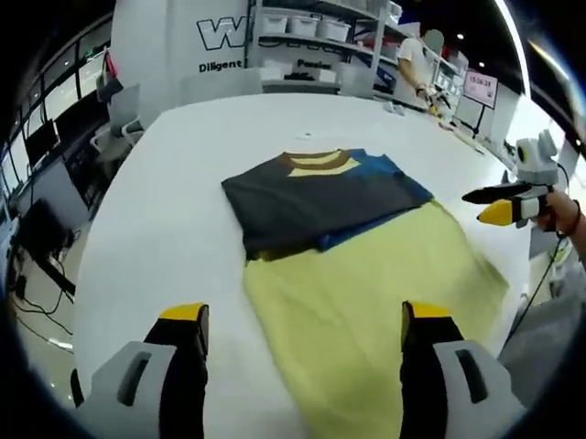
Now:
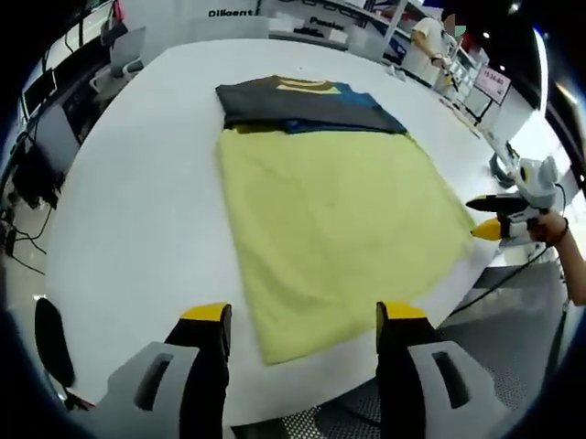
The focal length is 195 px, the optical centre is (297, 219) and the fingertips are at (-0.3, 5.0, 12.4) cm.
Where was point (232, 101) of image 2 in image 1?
[246, 207]
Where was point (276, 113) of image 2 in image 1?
[303, 229]
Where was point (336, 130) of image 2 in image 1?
[367, 229]
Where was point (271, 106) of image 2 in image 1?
[293, 214]
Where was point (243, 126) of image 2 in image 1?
[268, 252]
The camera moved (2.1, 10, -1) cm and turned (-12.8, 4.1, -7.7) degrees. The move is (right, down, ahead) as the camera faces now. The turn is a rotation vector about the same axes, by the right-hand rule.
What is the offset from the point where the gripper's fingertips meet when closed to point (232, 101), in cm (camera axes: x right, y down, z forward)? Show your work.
Match in image 1: (246, 207)
Lens distortion: too large to triangulate
Depth by eye: about 23.7 cm
Right of the camera: about -9.7 cm
Down from the camera: about -17.5 cm
From the fingertips = (right, down, depth) - fingertips = (-9.7, -17.5, 23.7) - (-0.3, 5.0, 12.4) = (-9.4, -22.5, 11.3) cm
If I closed now, would that point be between the fingertips? no
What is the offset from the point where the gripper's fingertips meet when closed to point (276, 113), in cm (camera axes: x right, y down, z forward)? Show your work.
Match in image 1: (303, 229)
Lens distortion: too large to triangulate
Depth by eye: about 23.1 cm
Right of the camera: about -2.8 cm
Down from the camera: about -14.1 cm
From the fingertips = (right, down, depth) - fingertips = (-2.8, -14.1, 23.1) - (-0.3, 5.0, 12.4) = (-2.5, -19.1, 10.7) cm
If I closed now, would that point be between the fingertips? no
